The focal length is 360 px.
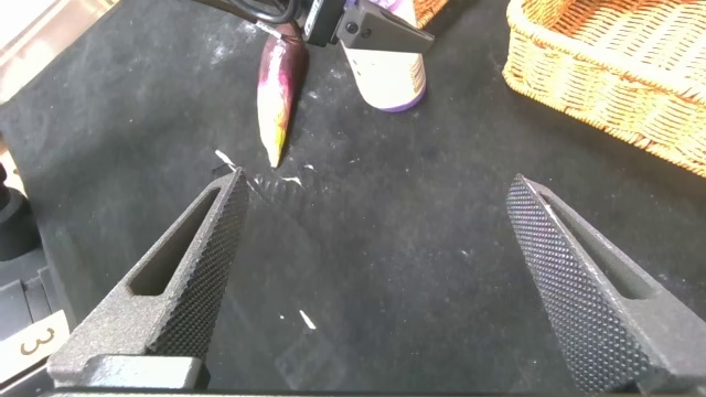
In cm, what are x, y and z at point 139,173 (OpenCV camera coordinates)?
(-25.7, -3.5, 43.3)

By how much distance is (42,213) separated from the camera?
18.26 inches

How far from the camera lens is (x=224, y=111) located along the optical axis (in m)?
0.43

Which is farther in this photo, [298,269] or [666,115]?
[298,269]

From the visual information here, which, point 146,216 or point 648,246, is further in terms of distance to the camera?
point 146,216

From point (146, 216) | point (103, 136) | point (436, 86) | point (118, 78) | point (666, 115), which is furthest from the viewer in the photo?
point (118, 78)

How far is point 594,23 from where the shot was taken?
0.31 m

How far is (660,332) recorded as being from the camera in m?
0.07

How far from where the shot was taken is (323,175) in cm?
34.6

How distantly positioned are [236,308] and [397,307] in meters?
0.14

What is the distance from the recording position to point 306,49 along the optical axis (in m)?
0.43

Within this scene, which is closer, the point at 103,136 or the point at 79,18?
the point at 103,136

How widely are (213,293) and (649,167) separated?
301 millimetres

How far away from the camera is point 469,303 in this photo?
0.26 m

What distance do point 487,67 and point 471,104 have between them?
0.04m

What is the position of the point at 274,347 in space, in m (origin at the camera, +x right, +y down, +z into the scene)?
(-0.062, 0.119, 0.291)

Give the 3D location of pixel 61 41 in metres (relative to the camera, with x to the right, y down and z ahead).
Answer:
(-1.762, -0.980, 2.158)

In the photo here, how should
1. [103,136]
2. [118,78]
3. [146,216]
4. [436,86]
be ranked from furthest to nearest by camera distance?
[118,78] > [103,136] > [146,216] > [436,86]

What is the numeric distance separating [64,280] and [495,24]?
54.0 centimetres

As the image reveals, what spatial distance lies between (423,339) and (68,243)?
0.42 meters

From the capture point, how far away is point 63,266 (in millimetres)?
410

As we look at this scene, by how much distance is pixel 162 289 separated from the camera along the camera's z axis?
9.3 centimetres

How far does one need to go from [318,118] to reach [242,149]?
0.09m
